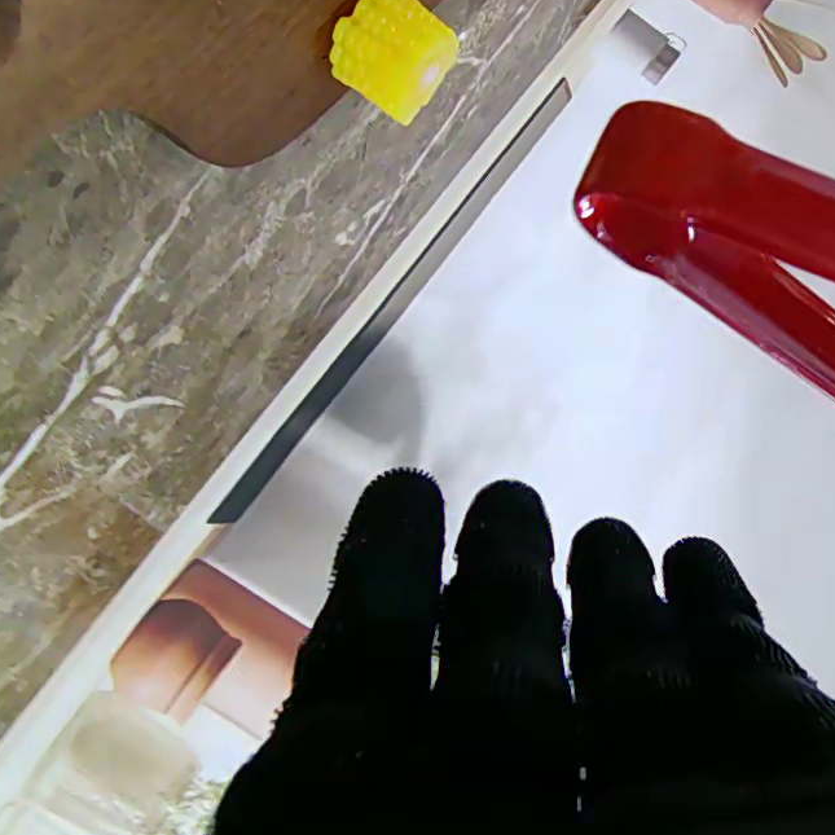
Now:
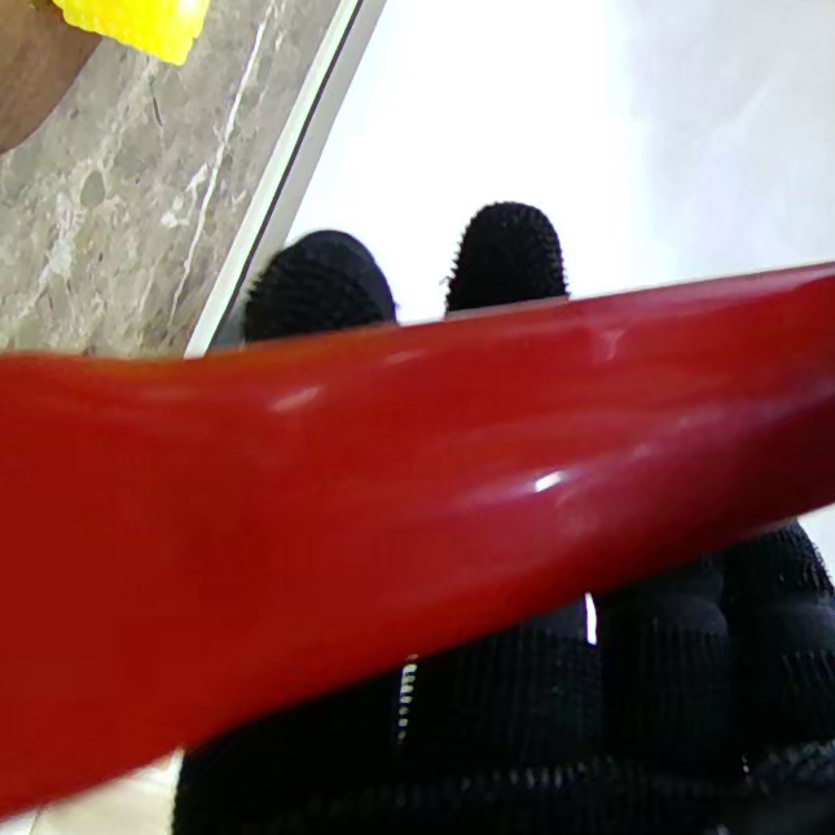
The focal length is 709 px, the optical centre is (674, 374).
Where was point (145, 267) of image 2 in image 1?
[310, 273]
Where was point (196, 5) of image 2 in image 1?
[433, 82]
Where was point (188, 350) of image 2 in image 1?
[314, 350]
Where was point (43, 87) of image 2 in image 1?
[296, 119]
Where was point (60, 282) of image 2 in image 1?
[245, 271]
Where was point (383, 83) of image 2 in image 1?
[541, 161]
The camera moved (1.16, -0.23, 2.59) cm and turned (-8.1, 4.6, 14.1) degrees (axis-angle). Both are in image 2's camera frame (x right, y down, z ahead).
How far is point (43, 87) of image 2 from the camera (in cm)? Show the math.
Same point in image 1: (296, 119)
Lens distortion: too large to triangulate
Depth by eye ≈ 25.1 cm
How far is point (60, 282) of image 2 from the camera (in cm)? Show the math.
Same point in image 1: (245, 271)
Lens distortion: too large to triangulate
Depth by eye ≈ 31.1 cm
